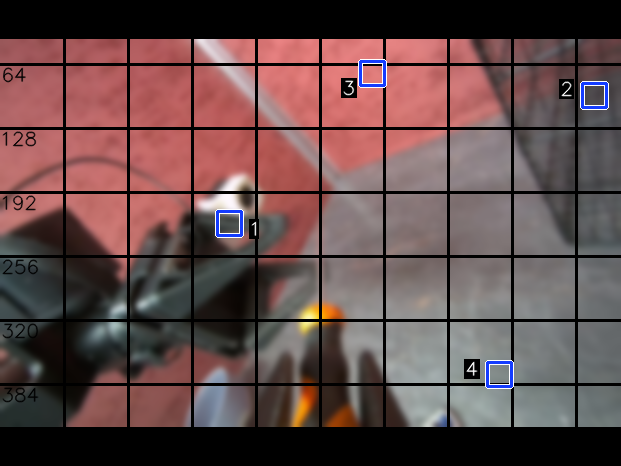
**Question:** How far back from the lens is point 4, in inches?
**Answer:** 9.5

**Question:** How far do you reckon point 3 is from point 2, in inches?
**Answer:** 13.8

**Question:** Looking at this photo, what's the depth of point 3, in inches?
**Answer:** 20.2

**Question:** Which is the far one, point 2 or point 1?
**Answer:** point 2

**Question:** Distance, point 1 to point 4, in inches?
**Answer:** 11.3

